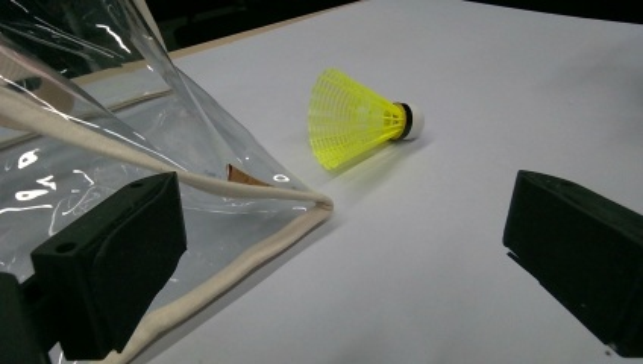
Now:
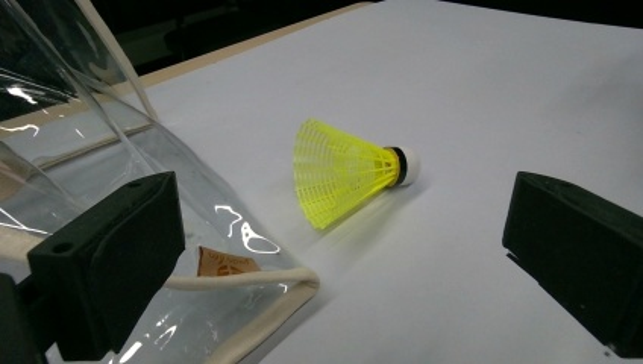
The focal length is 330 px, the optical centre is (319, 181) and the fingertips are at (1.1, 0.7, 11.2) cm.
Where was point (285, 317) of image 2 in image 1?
[303, 232]
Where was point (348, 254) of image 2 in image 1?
[357, 190]
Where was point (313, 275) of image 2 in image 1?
[327, 198]
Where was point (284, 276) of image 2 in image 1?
[302, 194]
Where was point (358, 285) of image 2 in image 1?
[367, 213]
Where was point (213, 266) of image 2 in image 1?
[240, 179]
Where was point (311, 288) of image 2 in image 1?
[325, 211]
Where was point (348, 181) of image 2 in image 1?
[358, 132]
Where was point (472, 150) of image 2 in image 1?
[472, 115]
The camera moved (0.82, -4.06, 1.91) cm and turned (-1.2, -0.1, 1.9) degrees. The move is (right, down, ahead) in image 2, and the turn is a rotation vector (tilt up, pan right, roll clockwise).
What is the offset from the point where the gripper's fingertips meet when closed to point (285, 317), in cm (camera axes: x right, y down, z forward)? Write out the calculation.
In image 1: (303, 232)
Lens distortion: small
Without the rotation = (303, 232) rotated by (1.2, 0.1, -1.9) degrees = (305, 225)
Parallax in y = 225 - 317 = -92 px
Pixels from centre = 225 - 181 = 44 px
Depth = (focal length × move down - pixels from centre × move ahead) / parallax = (330 × (-4.06) - 44 × 1.91) / (-92) = (-1339.8 - 84.04) / (-92) = -1423.84 / (-92) = 15.5 cm
Right of the camera = (x - centre x) × depth / focal length = (285 - 319) × 15.5 / 330 = -1.6 cm
Down from the camera = (y - centre y) × depth / focal length = (317 - 181) × 15.5 / 330 = 6.4 cm
From the fingertips = (right, down, depth) - fingertips = (-1.6, 6.4, 15.5) - (1.1, 0.7, 11.2) = (-2.7, 5.7, 4.3) cm
Between the fingers? no
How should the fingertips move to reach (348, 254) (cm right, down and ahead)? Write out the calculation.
In image 1: (357, 190)
Lens distortion: small
Without the rotation = (357, 190) rotated by (1.2, 0.1, -1.9) degrees = (358, 182)
Parallax in y = 182 - 254 = -72 px
Pixels from centre = 182 - 181 = 1 px
Depth = (focal length × move down - pixels from centre × move ahead) / parallax = (330 × (-4.06) - 1 × 1.91) / (-72) = (-1339.8 - 1.91) / (-72) = -1341.71 / (-72) = 18.6 cm
Right of the camera = (x - centre x) × depth / focal length = (348 - 319) × 18.6 / 330 = 1.6 cm
Down from the camera = (y - centre y) × depth / focal length = (254 - 181) × 18.6 / 330 = 4.1 cm
From the fingertips = (right, down, depth) - fingertips = (1.6, 4.1, 18.6) - (1.1, 0.7, 11.2) = (0.5, 3.4, 7.4) cm
Between the fingers? no
